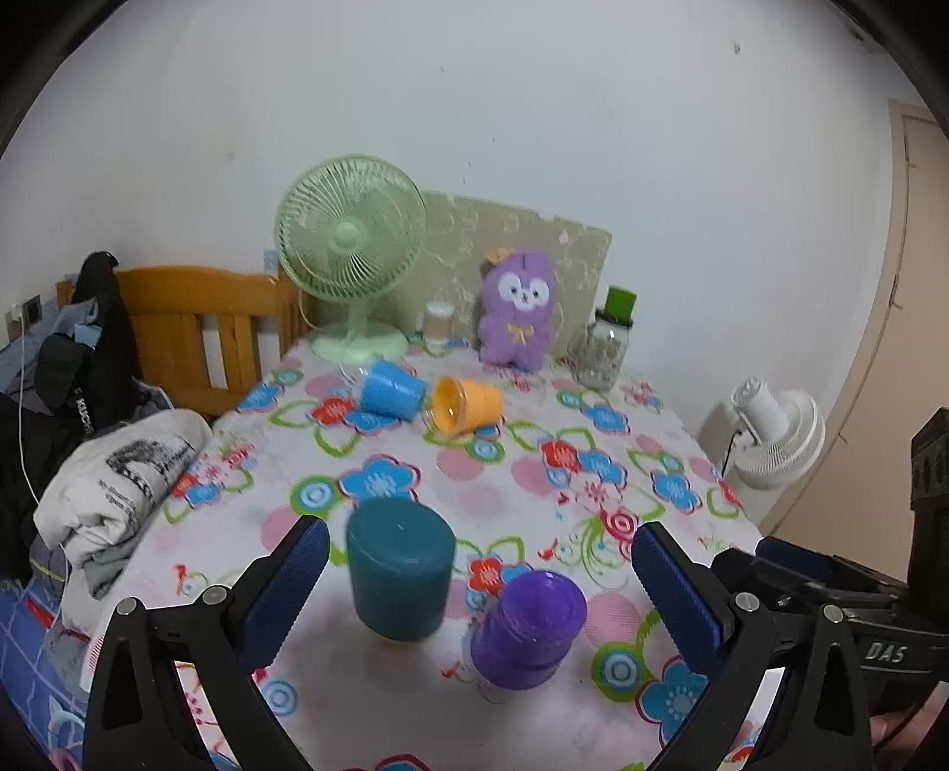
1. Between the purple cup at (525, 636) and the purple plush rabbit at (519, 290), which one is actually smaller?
purple cup
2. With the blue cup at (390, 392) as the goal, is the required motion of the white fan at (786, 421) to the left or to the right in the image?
left
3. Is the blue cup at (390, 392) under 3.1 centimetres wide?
no
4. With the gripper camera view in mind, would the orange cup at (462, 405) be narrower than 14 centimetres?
yes
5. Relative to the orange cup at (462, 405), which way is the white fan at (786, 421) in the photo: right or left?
right
